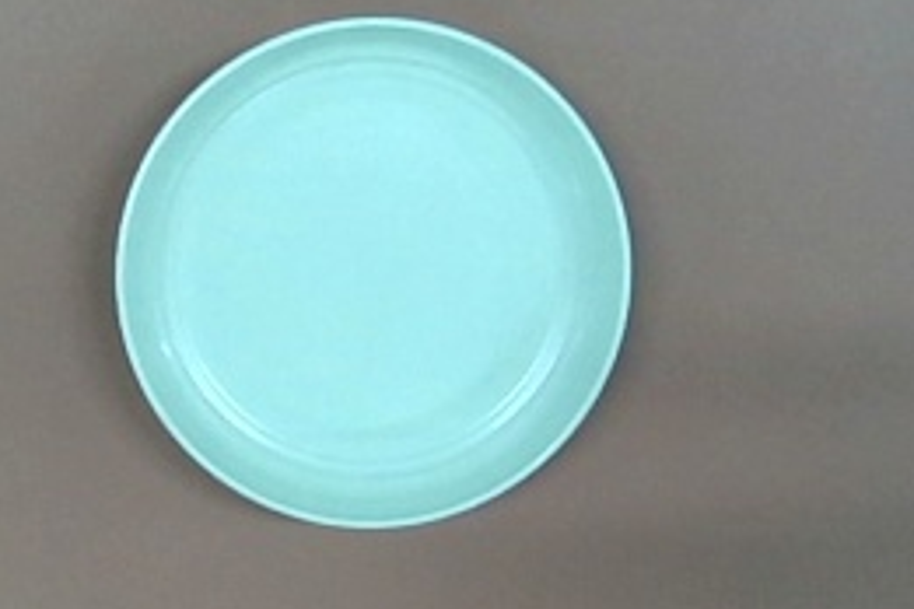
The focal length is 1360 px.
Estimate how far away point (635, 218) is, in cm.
54.4
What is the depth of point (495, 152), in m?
0.53
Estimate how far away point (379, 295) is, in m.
0.54
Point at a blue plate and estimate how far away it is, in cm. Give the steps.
Position in the image: (372, 229)
Endpoints: (117, 273), (628, 273)
Span in the image = 628 − 117 = 511 px
Actual span ≈ 19.7 cm
Distance from the camera = focal length × actual span / span in the image = 1360 × 19.7 / 511 = 52.4 cm
